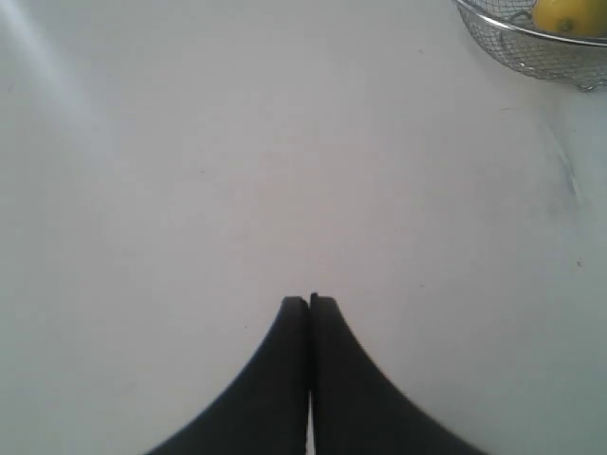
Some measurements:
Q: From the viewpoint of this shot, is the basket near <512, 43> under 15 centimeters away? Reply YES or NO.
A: NO
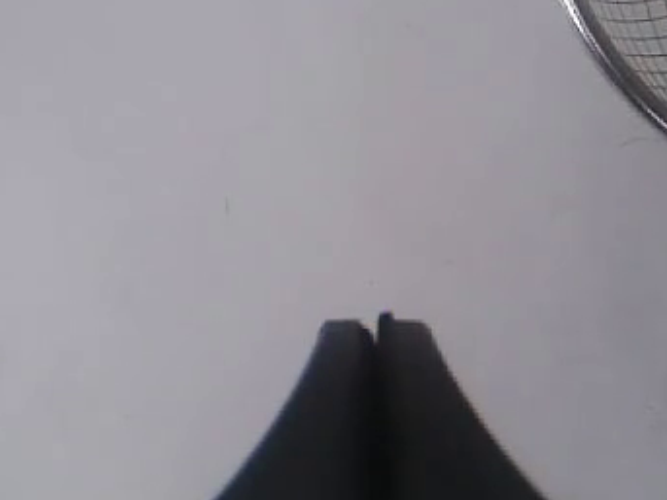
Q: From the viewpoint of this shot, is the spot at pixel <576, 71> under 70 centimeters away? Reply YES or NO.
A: YES
